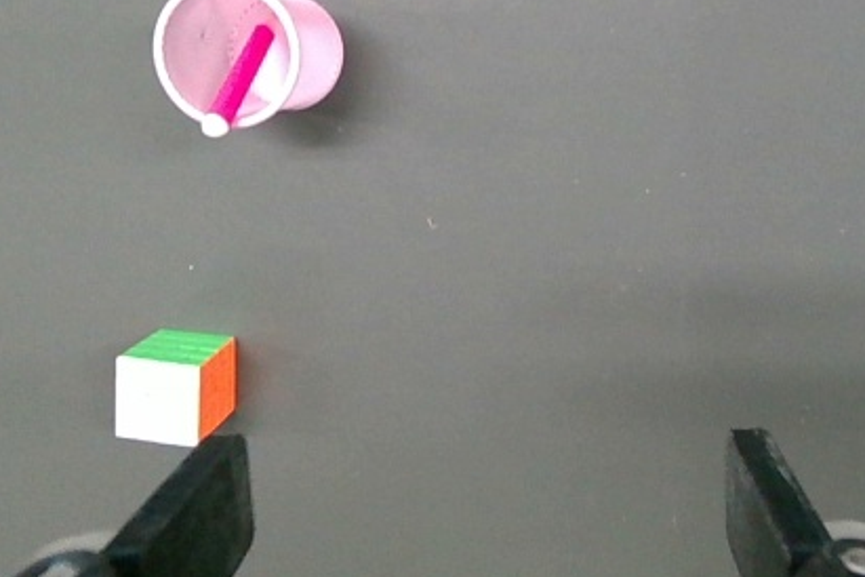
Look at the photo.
Question: which direction should the robot hand go, and how much, to face the cup straight on
[millimetres]
Answer: 203 mm to the left, 134 mm up

Question: What is the distance between the camera and the cup? [millimetres]
Answer: 522 mm

